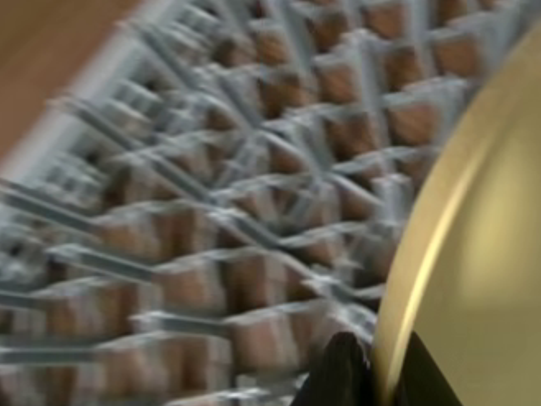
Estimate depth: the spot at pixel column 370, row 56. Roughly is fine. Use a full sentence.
From the viewpoint of this photo, the spot at pixel column 370, row 56 is 33 cm away.
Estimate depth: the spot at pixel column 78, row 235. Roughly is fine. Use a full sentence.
From the viewpoint of this photo, the spot at pixel column 78, row 235 is 35 cm away.
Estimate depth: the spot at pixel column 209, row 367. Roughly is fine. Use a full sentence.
From the viewpoint of this photo, the spot at pixel column 209, row 367 is 30 cm away.
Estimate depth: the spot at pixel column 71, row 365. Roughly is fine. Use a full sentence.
From the viewpoint of this photo, the spot at pixel column 71, row 365 is 32 cm away.
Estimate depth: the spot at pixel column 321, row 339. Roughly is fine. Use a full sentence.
From the viewpoint of this photo, the spot at pixel column 321, row 339 is 29 cm away.
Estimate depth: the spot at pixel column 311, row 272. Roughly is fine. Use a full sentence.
From the viewpoint of this photo, the spot at pixel column 311, row 272 is 30 cm away.
